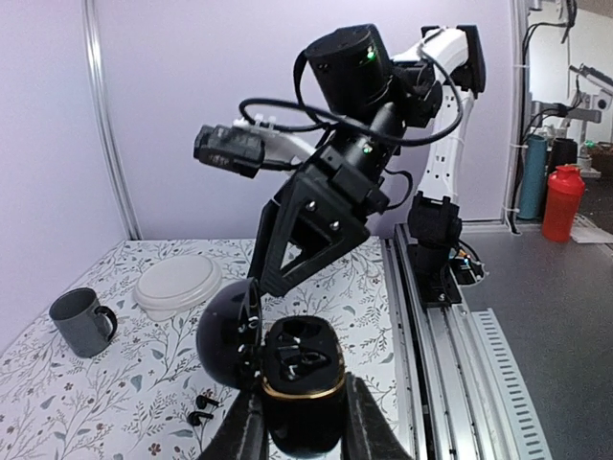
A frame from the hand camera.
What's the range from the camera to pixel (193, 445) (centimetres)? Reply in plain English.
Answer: The distance from the camera to pixel (193, 445) is 30.2 cm.
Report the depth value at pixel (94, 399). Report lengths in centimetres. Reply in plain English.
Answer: In camera coordinates, pixel (94, 399) has a depth of 35.4 cm.
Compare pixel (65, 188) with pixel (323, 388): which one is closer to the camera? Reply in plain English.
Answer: Between pixel (65, 188) and pixel (323, 388), the lens is nearest to pixel (323, 388).
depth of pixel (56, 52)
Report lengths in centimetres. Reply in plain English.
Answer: The depth of pixel (56, 52) is 55.2 cm.
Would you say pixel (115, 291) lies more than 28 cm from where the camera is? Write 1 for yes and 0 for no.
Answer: 1
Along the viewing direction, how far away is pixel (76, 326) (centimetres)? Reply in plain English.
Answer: Along the camera's viewing axis, pixel (76, 326) is 39.5 cm out.
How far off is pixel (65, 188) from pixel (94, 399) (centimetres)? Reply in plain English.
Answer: A string stretched from pixel (94, 399) to pixel (65, 188) would measure 51.5 cm.
